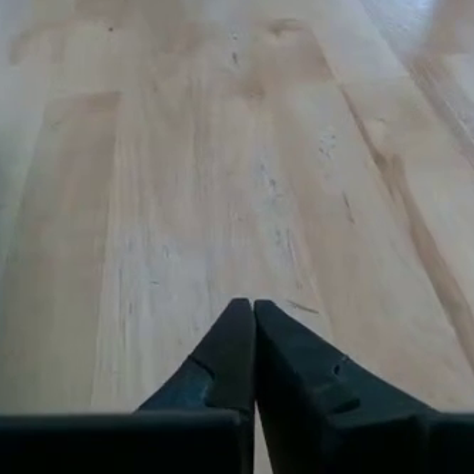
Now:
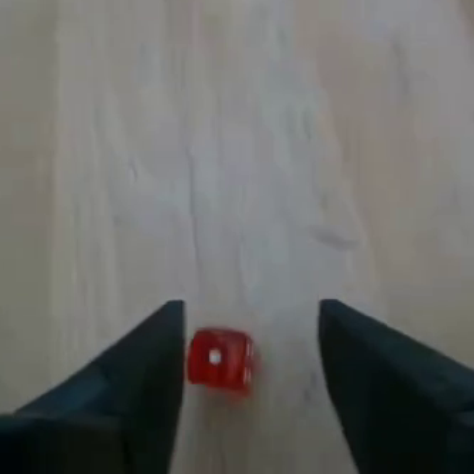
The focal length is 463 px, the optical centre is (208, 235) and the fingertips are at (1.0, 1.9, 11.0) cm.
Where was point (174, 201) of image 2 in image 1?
[195, 275]
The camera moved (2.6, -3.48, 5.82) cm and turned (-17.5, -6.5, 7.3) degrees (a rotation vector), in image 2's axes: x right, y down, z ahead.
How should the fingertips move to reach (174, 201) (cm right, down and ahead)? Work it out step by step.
Same point in image 1: (195, 275)
Lens distortion: small
Without the rotation = (195, 275) rotated by (17.5, 6.5, -7.3) degrees = (244, 130)
Parallax in y = 130 - 201 = -71 px
Pixels from centre = 130 - 235 = -105 px
Depth = (focal length * move down - pixels from centre * move ahead) / parallax = (463 * (-3.48) - (-105) * 5.82) / (-71) = (-1611.24 - (-611.1)) / (-71) = -1000.14 / (-71) = 14.1 cm
Right of the camera = (x - centre x) * depth / focal length = (174 - 208) * 14.1 / 463 = -1.0 cm
Down from the camera = (y - centre y) * depth / focal length = (201 - 235) * 14.1 / 463 = -1.0 cm
Offset = (right, down, depth) - fingertips = (-1.0, -1.0, 14.1) - (1.0, 1.9, 11.0) = (-2.0, -2.9, 3.1) cm
Between the fingers? no
